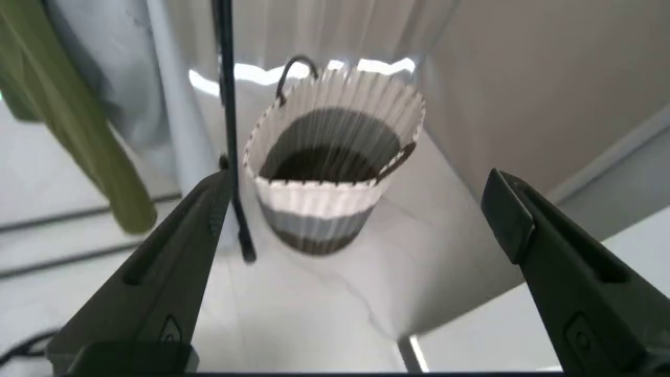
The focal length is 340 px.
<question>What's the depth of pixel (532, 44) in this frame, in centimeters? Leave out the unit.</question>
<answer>107.1</answer>
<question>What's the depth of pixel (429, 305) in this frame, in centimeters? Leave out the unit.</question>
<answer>108.5</answer>
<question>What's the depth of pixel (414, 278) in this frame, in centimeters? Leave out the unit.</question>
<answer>112.1</answer>
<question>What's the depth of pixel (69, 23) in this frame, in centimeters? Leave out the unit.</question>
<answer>43.1</answer>
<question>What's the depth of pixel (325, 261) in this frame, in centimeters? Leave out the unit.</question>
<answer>108.0</answer>
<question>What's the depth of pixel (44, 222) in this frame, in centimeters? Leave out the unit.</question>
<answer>94.5</answer>
